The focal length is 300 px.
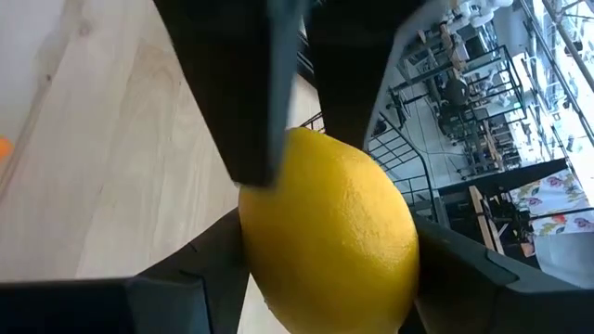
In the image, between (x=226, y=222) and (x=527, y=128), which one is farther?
(x=527, y=128)

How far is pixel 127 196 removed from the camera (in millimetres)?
226

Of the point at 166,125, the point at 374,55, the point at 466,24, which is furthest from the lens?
the point at 466,24

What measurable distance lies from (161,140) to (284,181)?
0.220 meters

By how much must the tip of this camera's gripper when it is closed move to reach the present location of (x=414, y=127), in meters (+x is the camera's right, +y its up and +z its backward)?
(1.661, 0.612, -4.258)

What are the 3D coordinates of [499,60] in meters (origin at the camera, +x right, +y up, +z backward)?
(2.609, 1.403, -3.878)

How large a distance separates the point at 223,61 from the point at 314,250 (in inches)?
1.86

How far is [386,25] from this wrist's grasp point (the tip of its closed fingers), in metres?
0.079

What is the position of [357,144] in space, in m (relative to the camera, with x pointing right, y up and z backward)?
(0.024, 0.010, -0.126)

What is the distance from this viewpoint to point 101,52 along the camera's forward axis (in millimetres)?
237

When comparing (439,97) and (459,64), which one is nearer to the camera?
(459,64)

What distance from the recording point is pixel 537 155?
367.9cm

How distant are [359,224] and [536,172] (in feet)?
12.609

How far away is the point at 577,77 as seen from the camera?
341.4 cm

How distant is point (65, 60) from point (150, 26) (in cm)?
9.3

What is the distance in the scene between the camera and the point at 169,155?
264mm

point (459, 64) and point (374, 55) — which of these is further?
point (459, 64)

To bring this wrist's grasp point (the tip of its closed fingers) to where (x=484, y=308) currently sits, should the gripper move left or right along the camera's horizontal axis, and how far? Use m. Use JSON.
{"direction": "right", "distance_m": 0.027}

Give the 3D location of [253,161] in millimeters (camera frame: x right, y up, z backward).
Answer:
(-11, 2, -73)

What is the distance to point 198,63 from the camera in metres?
0.067

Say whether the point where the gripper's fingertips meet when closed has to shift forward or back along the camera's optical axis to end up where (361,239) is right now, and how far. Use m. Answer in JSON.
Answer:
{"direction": "back", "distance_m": 0.038}

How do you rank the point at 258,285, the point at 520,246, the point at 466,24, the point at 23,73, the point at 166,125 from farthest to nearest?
1. the point at 466,24
2. the point at 520,246
3. the point at 166,125
4. the point at 23,73
5. the point at 258,285

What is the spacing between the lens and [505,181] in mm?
3173

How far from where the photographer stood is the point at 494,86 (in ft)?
12.938

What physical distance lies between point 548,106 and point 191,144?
4625 mm

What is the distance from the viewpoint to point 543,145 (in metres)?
3.645

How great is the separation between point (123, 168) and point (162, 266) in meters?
0.199
